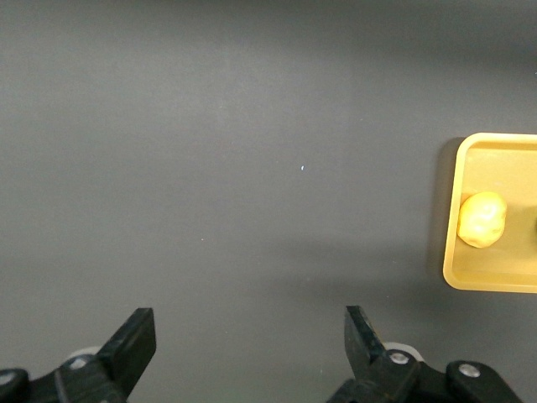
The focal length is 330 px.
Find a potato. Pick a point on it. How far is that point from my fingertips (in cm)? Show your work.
Where the fingertips would meet: at (250, 328), depth ≈ 16.4 cm
Potato: at (482, 219), depth ≈ 51.2 cm
Forward = object depth - fingertip depth = 51.2 - 16.4 = 34.8 cm
Right of the fingertips ≈ 34.5 cm
Down from the fingertips ≈ -3.9 cm
Total distance = √(forward² + right² + down²) = √(34.8² + 34.5² + (-3.9)²) = 49.2 cm
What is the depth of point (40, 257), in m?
0.61
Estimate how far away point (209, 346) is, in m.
0.62
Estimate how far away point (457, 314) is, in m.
0.59
